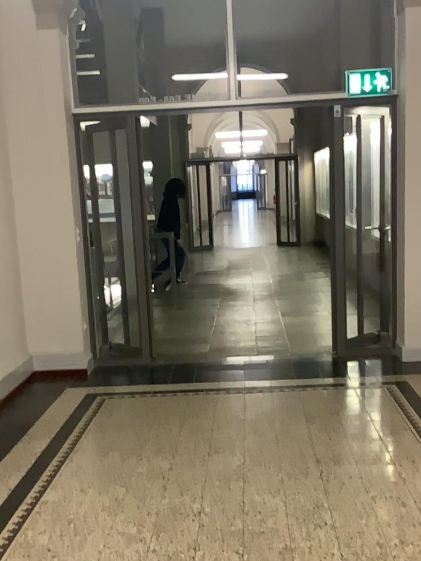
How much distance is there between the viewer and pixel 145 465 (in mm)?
4436

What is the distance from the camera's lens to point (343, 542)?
341 centimetres

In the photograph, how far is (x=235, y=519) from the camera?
3.69 m

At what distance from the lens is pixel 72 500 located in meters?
4.01

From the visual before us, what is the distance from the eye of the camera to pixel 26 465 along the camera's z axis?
4.52m

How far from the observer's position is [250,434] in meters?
4.89
